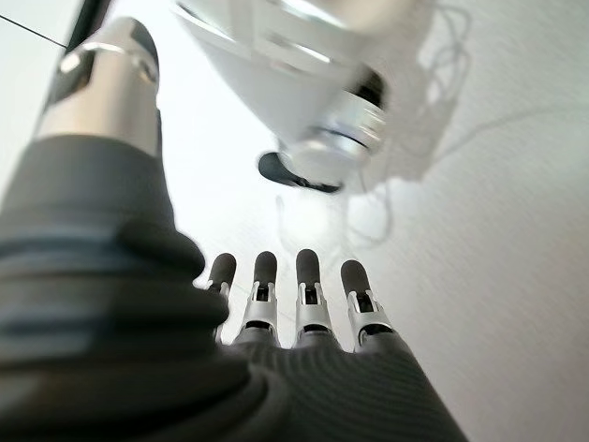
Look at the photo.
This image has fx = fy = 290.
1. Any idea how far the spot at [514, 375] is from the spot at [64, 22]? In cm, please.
approx. 111.5 centimetres
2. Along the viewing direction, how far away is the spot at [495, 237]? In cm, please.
approx. 60.8 centimetres
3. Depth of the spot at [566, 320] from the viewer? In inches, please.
approx. 24.7 inches
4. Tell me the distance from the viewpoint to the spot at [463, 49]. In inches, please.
approx. 22.0 inches
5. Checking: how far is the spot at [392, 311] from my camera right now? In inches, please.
approx. 25.1 inches
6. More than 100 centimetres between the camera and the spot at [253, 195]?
no
